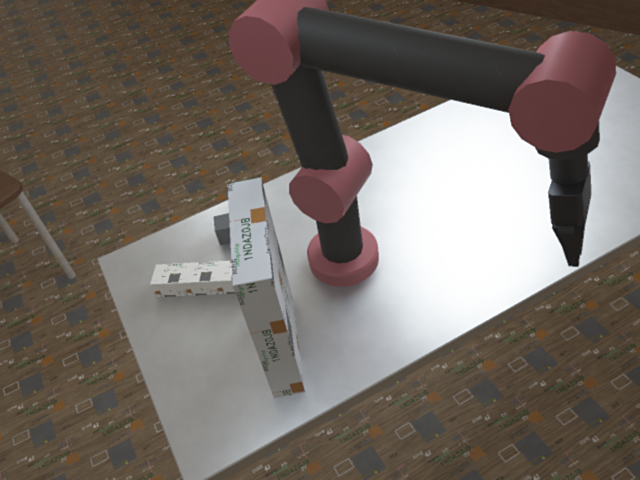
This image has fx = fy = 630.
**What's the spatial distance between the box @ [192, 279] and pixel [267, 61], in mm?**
451

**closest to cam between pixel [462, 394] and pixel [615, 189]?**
pixel [615, 189]

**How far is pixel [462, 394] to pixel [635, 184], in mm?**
884

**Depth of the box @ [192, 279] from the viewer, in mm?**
1110

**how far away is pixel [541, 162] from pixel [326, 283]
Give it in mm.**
512

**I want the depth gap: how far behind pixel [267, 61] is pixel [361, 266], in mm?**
267

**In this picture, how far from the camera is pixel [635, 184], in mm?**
1178

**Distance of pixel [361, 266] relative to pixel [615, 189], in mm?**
511

